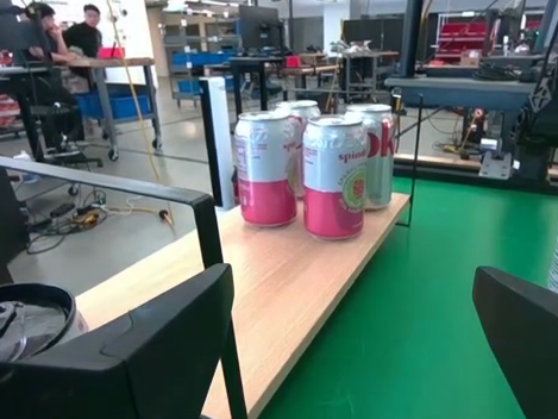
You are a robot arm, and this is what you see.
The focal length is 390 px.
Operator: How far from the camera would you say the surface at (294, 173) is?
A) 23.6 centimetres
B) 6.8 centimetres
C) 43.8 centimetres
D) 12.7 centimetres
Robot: C)
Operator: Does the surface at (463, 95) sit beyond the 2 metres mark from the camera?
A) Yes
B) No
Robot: B)
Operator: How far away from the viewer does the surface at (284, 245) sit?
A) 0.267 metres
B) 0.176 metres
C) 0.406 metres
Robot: C)
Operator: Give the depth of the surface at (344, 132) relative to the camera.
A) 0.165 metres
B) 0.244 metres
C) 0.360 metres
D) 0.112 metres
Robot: C)
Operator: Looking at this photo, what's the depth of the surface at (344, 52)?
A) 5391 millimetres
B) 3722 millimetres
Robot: B)
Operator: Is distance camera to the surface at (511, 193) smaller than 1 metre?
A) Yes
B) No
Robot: A)
